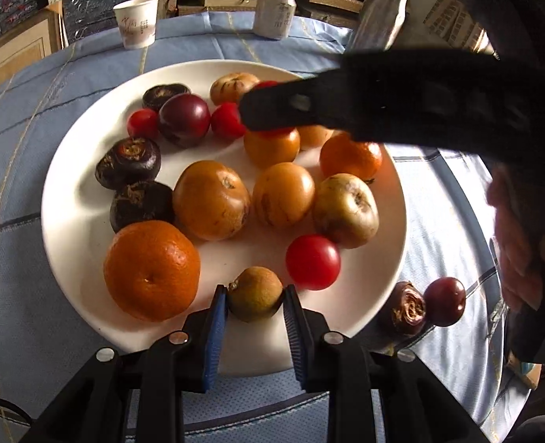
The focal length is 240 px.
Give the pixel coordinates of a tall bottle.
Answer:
(384, 12)

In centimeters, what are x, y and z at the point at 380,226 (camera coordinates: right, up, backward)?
(7.6, -0.3, -15.9)

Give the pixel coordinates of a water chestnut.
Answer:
(408,308)

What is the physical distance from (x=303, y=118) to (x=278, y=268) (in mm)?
89

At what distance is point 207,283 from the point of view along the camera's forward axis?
12.9 cm

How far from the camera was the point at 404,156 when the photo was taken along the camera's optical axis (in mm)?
248

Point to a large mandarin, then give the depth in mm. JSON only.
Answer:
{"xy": [152, 270], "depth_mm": 87}

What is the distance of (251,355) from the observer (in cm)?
9.8

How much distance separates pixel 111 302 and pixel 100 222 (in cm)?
5.8

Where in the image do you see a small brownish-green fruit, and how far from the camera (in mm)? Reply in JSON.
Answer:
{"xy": [255, 293], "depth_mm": 108}

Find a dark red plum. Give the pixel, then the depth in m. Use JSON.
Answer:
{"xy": [184, 120], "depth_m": 0.146}

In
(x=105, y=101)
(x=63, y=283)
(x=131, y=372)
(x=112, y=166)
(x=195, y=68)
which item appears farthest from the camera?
(x=195, y=68)

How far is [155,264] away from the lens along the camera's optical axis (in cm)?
8.8

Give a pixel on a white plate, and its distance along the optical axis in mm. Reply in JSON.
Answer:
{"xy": [73, 210], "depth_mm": 117}

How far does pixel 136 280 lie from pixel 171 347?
32mm

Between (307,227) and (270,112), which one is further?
(307,227)

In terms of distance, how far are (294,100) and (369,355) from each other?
3.76 inches

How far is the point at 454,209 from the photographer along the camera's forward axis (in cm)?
23.1

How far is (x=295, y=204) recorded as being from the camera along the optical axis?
0.435 ft

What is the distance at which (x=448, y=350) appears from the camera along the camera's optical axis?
150 mm

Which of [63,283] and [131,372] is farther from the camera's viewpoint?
[63,283]

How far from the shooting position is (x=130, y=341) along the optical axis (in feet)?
0.27

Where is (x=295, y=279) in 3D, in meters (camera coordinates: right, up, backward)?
(0.013, -0.031, -0.128)
